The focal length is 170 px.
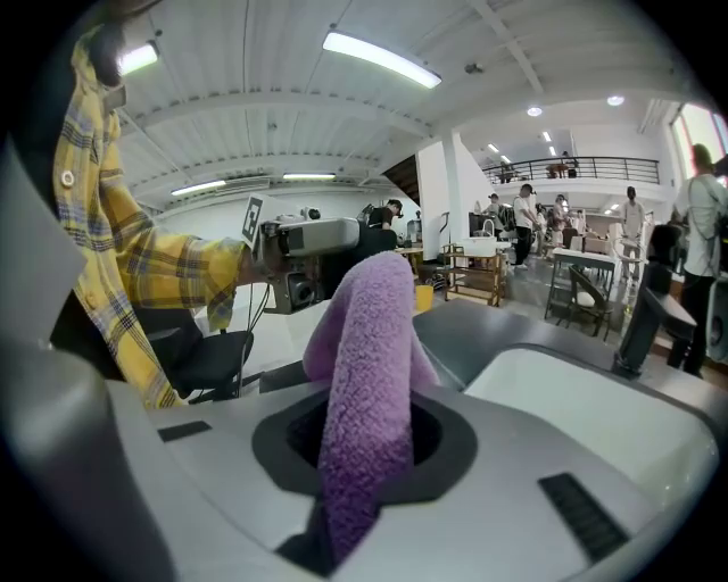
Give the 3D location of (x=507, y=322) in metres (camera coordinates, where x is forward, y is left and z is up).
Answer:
(0.289, -0.284, -0.063)

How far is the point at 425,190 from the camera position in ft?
10.073

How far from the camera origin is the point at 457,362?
21.9cm

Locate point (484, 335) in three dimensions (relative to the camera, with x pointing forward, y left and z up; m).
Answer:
(0.265, -0.205, -0.079)

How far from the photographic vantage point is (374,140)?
8.967 feet

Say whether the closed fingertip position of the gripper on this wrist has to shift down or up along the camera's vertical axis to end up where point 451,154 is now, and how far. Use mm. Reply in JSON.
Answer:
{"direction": "up", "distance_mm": 2206}

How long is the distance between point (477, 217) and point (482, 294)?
1.709 meters

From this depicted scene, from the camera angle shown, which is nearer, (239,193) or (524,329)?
(524,329)

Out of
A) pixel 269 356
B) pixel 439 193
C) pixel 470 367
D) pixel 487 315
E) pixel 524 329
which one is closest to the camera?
pixel 470 367

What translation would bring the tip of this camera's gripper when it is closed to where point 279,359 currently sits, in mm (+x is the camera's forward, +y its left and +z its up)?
(1237, 765, -547)

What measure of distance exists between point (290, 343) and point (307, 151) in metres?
3.669

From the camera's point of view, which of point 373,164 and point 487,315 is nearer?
point 487,315

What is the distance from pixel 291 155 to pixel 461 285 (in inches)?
159.89

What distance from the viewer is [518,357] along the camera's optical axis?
204 millimetres

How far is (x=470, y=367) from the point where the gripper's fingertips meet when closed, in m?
0.184

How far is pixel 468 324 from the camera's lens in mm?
308

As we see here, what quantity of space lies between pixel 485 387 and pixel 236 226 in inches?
215.82

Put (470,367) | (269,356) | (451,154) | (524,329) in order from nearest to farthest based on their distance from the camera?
1. (470,367)
2. (524,329)
3. (269,356)
4. (451,154)

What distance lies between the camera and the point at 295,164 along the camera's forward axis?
298.0 centimetres

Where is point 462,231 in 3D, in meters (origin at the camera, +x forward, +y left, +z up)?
(2.368, -1.453, 0.921)

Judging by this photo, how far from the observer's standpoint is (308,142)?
2.523 metres

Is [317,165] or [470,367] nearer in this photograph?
[470,367]

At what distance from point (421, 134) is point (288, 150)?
8.249ft

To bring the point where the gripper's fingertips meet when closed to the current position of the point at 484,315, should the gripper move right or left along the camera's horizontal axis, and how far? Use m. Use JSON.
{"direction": "right", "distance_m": 0.260}

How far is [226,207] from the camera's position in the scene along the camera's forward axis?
11.655 ft

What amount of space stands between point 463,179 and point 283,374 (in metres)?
3.230

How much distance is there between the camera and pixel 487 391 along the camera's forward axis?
0.550 feet
